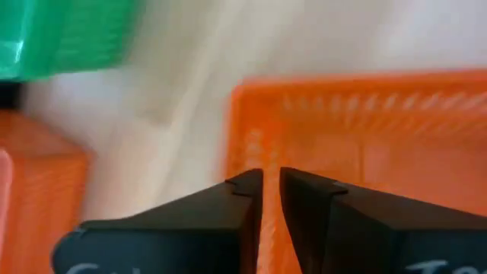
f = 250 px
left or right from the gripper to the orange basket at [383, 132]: Right
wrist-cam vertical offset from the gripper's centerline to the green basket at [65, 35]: 0.06 metres up
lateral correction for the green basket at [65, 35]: Left
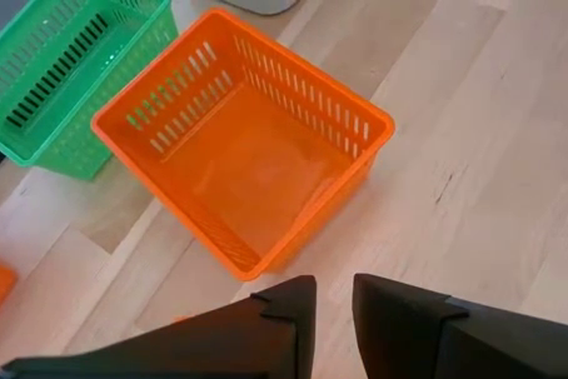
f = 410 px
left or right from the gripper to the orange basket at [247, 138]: Left
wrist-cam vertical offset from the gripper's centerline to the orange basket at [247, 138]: 0.02 metres up
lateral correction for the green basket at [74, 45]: Left
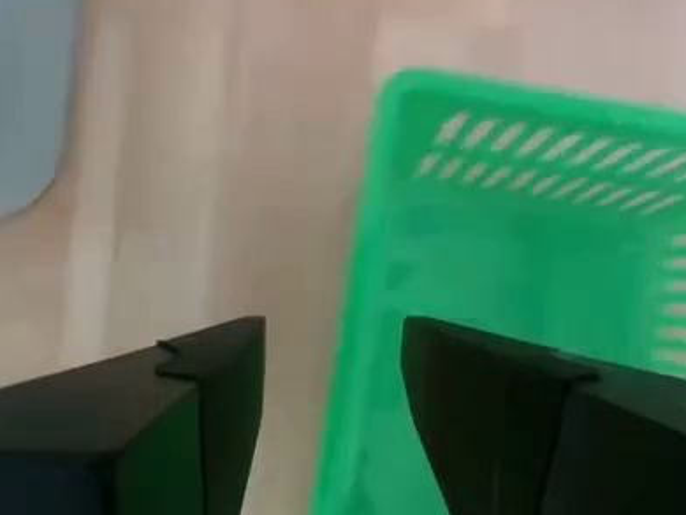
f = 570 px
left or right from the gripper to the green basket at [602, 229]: Right
